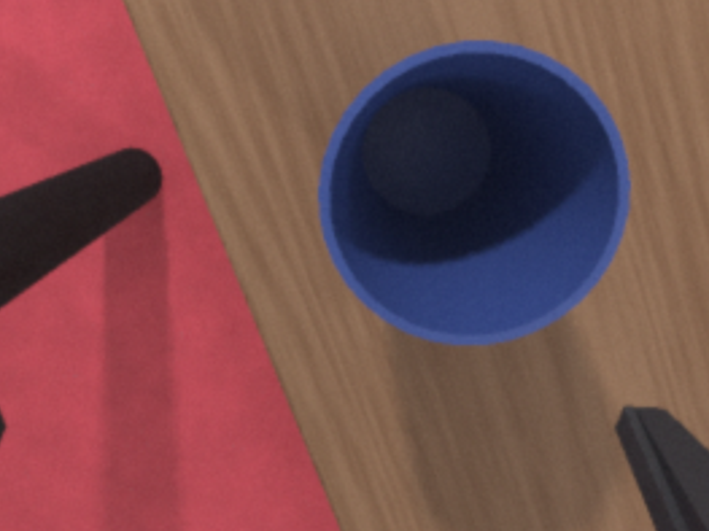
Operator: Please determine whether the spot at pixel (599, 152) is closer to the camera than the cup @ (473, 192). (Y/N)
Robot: Y.
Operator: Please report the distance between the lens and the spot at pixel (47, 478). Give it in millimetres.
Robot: Approximately 1172mm.
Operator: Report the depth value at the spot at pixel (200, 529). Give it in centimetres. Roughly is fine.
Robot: Approximately 120cm.
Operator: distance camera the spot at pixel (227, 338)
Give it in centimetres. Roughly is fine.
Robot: Approximately 111cm.
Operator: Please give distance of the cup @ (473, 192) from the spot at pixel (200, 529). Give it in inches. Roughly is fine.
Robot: Approximately 42in.
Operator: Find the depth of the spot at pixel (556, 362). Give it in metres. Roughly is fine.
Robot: Approximately 0.32m.
